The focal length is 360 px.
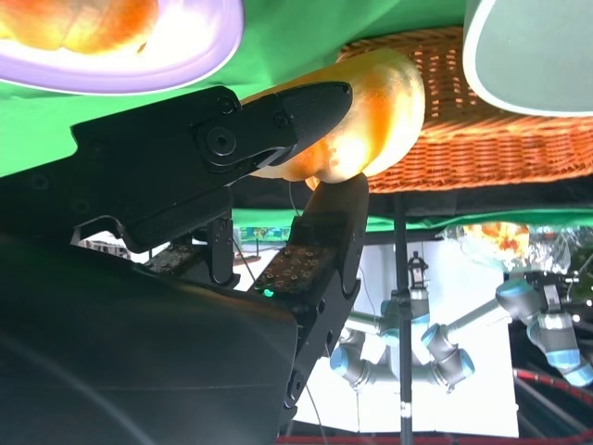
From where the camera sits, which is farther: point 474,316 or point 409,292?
point 474,316

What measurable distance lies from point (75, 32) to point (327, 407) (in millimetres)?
2049

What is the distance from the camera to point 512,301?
1358 millimetres

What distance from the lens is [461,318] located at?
1520 mm

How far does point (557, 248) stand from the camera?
2.667 feet

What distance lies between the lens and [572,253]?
82.6cm

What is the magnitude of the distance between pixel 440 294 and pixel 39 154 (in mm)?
1712

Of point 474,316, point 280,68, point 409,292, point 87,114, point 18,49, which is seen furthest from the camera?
point 474,316

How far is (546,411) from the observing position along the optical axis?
16.428 ft

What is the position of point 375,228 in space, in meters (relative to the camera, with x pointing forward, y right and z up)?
(0.922, 0.189, -0.017)

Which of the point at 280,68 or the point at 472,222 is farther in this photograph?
the point at 472,222

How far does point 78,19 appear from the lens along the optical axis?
15.2 cm

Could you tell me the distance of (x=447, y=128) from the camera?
0.675 feet

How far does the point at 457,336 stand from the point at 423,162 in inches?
53.38

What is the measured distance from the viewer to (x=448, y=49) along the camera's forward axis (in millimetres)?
232

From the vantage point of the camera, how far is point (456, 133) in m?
0.206

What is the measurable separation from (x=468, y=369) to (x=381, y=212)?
1.124 metres

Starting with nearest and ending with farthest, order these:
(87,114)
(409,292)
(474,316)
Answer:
1. (87,114)
2. (409,292)
3. (474,316)

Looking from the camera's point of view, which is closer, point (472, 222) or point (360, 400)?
point (472, 222)

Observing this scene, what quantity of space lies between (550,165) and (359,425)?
1.828 metres

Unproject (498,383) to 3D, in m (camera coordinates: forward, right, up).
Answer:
(1.757, 0.969, -0.798)

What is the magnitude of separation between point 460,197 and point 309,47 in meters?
0.636

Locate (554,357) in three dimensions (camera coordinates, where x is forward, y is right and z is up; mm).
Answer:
(953, 677, -364)
